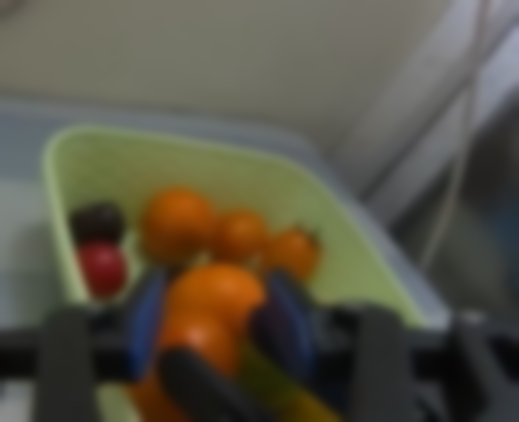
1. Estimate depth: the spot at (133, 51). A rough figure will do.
About 0.34 meters.
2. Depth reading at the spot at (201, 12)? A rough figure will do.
About 0.35 meters.
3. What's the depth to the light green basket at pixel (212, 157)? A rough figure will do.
About 0.28 meters.
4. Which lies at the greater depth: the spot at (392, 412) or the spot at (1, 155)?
The spot at (1, 155).
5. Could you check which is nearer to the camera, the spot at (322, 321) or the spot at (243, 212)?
The spot at (322, 321).
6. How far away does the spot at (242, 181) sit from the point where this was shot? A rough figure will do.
About 0.30 meters.
